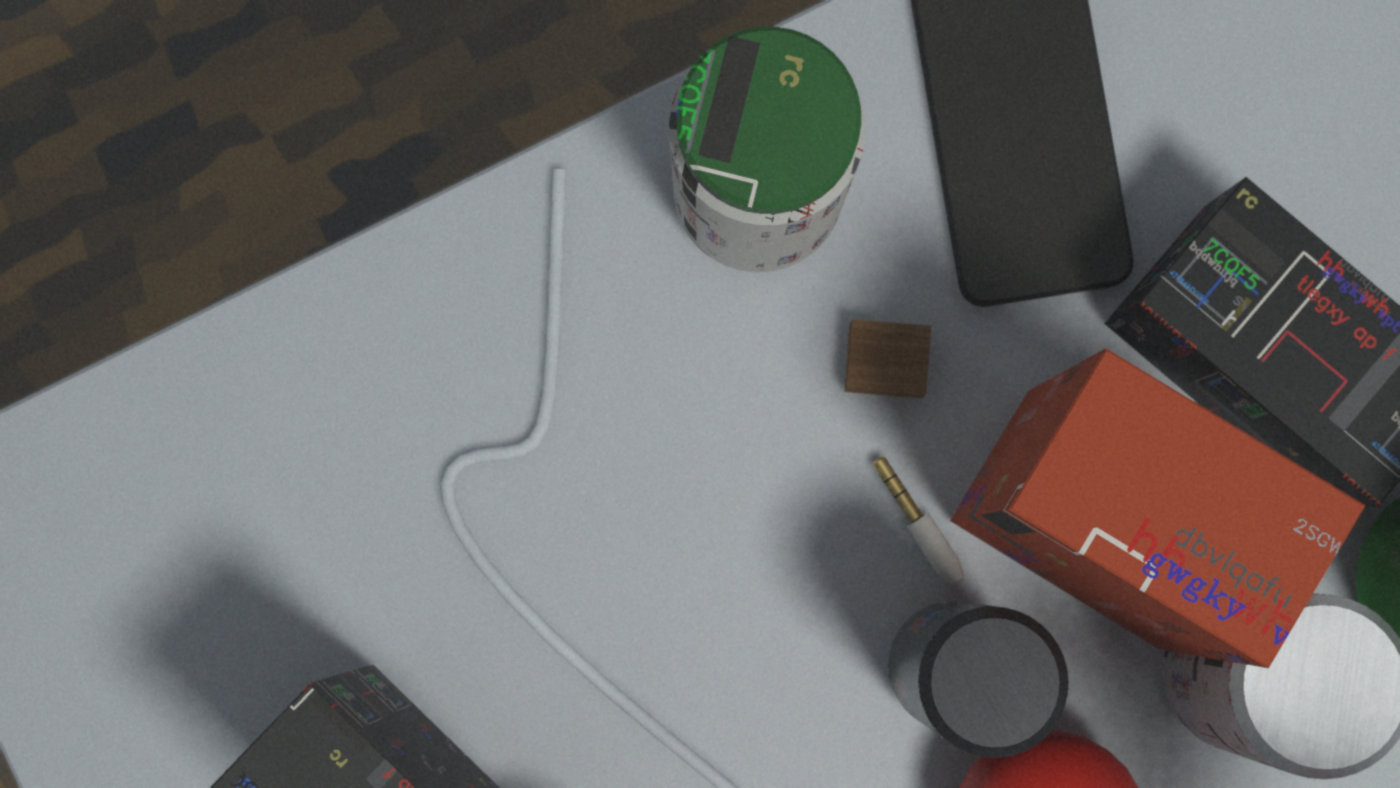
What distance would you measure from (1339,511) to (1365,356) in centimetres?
12.7

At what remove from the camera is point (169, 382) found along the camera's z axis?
0.90m

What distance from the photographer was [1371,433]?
0.82m

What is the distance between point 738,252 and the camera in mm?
850

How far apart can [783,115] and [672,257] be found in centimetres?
15.8

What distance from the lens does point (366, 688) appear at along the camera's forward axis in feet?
2.72

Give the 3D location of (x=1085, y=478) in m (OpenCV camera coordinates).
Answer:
(0.129, 0.028, 0.721)

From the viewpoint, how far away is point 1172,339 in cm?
83.9

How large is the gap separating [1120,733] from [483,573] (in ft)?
0.89

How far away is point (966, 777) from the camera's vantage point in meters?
0.85

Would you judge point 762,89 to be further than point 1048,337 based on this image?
No

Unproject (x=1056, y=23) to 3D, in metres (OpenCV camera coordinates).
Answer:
(0.150, -0.155, 0.904)

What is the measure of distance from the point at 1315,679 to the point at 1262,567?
0.243 feet

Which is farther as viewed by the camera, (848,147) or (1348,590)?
(1348,590)

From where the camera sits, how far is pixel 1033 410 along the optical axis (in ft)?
2.73

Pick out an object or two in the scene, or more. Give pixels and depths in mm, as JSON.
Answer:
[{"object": "plug", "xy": [922, 526], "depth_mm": 884}, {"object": "can", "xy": [979, 676], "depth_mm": 757}]

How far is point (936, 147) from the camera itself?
0.90m
